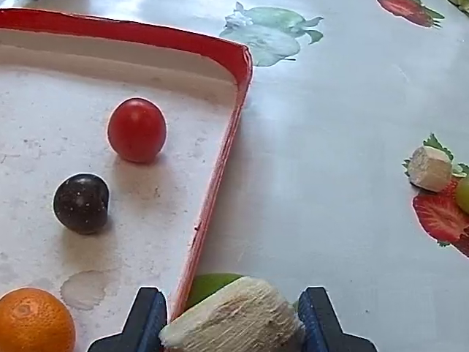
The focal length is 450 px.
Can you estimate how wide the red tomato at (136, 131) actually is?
about 3.1 centimeters

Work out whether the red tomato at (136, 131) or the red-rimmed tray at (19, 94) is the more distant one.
the red-rimmed tray

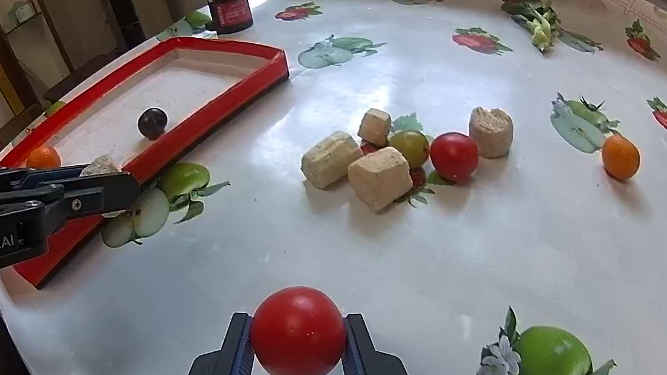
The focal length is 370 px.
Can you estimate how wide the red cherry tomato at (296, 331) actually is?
about 2.9 centimeters

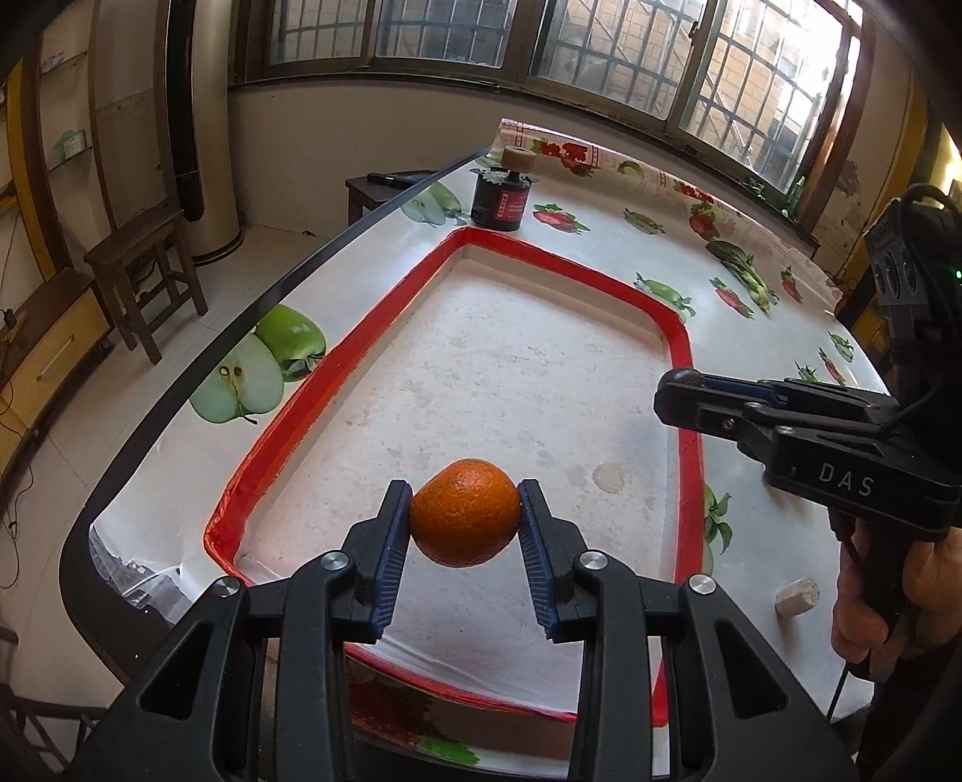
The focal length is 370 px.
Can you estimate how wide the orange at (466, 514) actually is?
about 3.5 centimeters

